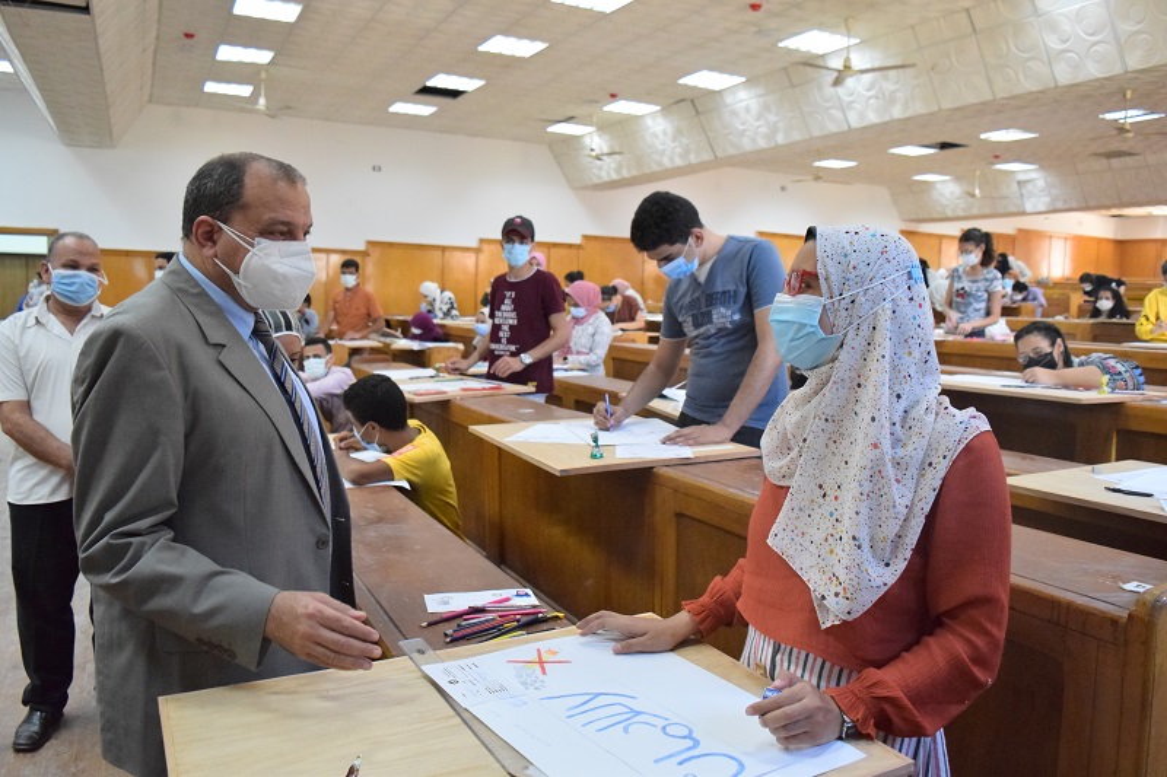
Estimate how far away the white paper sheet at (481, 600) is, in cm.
180.7
